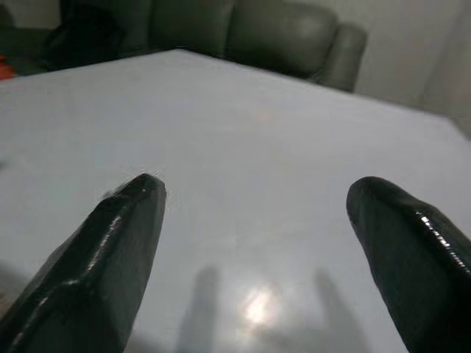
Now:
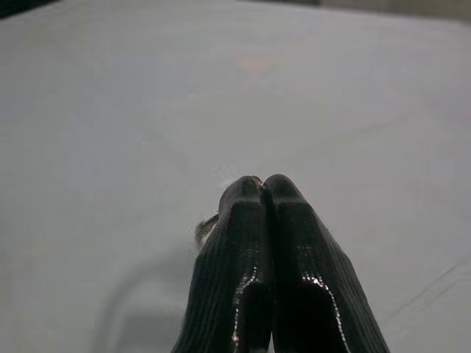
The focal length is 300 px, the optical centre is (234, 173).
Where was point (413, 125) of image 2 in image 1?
[343, 177]
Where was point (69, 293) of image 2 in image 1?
[93, 201]
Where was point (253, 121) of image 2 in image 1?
[231, 152]
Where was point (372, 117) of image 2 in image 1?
[316, 167]
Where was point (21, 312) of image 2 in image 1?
[70, 202]
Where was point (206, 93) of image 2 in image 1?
[210, 131]
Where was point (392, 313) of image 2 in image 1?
[250, 249]
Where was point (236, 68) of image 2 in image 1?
[240, 120]
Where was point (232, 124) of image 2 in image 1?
[217, 151]
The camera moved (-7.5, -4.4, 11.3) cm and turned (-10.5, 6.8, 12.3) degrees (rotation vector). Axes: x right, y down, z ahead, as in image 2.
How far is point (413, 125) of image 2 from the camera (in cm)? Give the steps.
In image 1: (343, 177)
Lens distortion: small
With the camera's turn undone = (343, 177) rotated by (10.5, -6.8, -12.3) degrees = (299, 103)
Disparity in x = 299 - 413 = -114 px
Pixels from centre = 299 - 234 = 65 px
Depth = (focal length × move right - pixels from centre × move ahead) / disparity = (300 × (-7.5) - 65 × 11.3) / (-114) = (-2250 - 734.5) / (-114) = -2984.5 / (-114) = 26.2 cm
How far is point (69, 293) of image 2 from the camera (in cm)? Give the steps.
In image 1: (93, 201)
Lens distortion: small
With the camera's turn undone = (93, 201) rotated by (10.5, -6.8, -12.3) degrees = (53, 181)
Disparity in y = 181 - 293 = -112 px
Pixels from centre = 181 - 173 = 8 px
Depth = (focal length × move down - pixels from centre × move ahead) / disparity = (300 × (-4.4) - 8 × 11.3) / (-112) = (-1320 - 90.4) / (-112) = -1410.4 / (-112) = 12.6 cm
